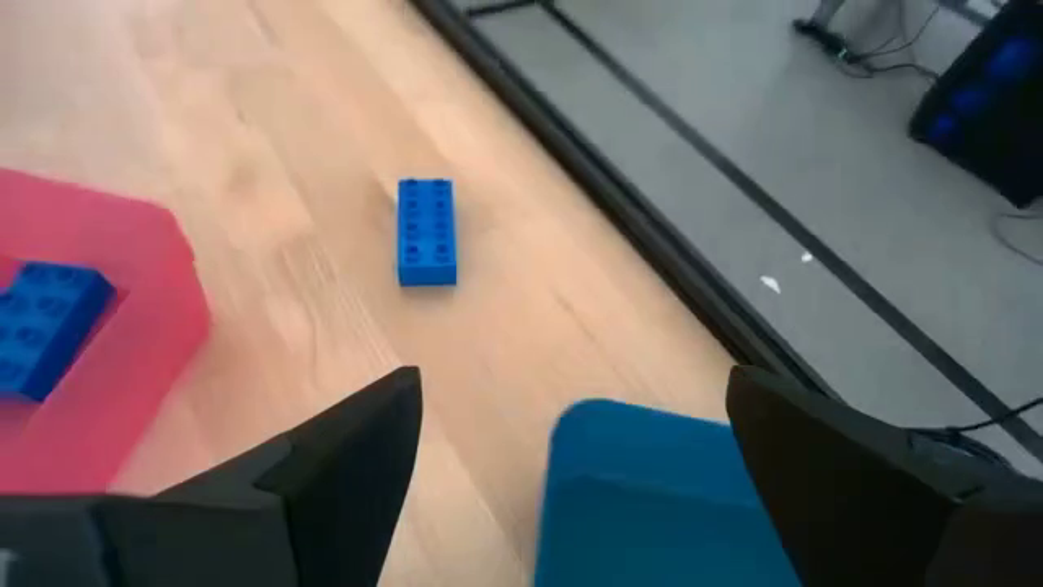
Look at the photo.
The span of the blue block at (427, 232) from edge to edge is 3.1 centimeters.
The range from the camera to the blue block at (427, 232) is 28.9 centimeters.
